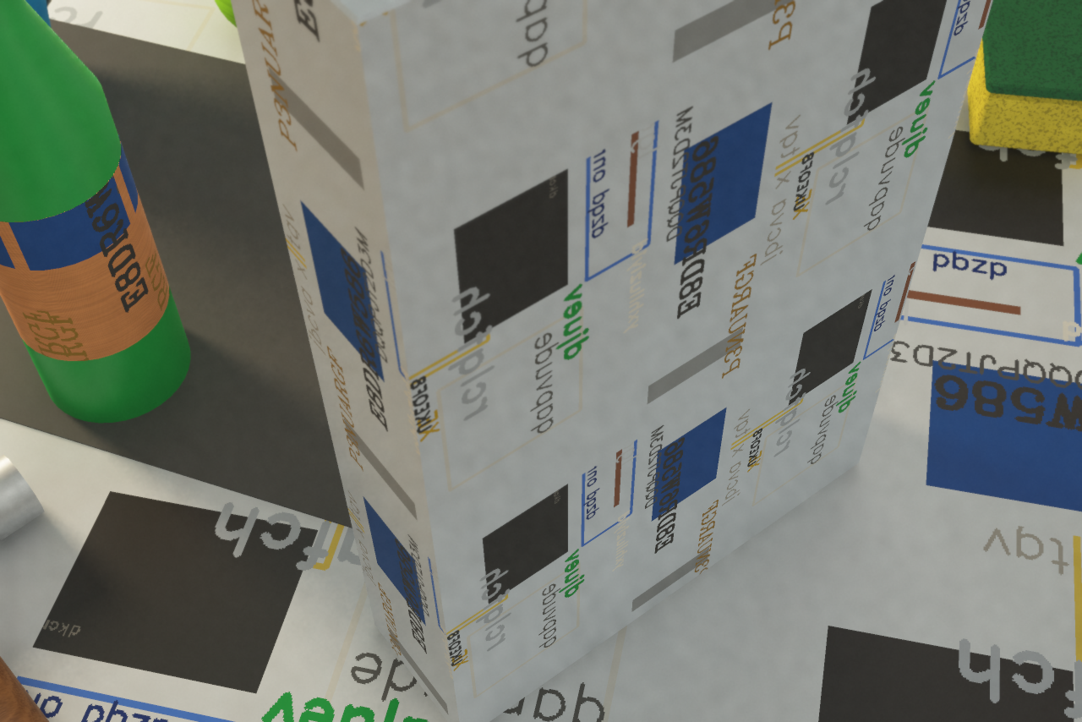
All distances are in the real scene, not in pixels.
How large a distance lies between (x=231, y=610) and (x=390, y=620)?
0.233ft

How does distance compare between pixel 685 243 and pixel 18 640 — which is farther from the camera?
pixel 18 640

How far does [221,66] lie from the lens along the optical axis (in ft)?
2.278

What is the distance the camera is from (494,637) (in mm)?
429

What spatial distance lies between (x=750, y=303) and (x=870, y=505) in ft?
0.541

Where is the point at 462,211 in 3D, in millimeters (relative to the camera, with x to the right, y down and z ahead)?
(-16, -31, 285)

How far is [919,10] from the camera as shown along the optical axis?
346 mm

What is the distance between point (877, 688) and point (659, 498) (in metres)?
0.112

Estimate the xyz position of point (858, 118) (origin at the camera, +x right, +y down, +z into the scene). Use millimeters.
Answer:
(84, -64, 362)

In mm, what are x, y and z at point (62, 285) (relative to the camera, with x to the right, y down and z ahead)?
(-172, -27, 490)

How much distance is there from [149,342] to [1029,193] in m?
0.396

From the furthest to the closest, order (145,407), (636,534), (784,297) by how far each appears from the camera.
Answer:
(145,407), (636,534), (784,297)

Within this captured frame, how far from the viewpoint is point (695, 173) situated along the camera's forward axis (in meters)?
0.330

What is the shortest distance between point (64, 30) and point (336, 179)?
0.497 metres

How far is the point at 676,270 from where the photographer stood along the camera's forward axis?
0.354 metres

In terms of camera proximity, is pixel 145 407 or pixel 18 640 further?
pixel 145 407

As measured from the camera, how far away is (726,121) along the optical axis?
324 mm

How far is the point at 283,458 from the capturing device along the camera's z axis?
0.541 meters

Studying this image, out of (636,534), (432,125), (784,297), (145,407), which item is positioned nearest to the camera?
(432,125)

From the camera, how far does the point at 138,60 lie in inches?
27.50

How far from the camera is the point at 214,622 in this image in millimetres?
497

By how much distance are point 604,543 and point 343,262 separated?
163 mm
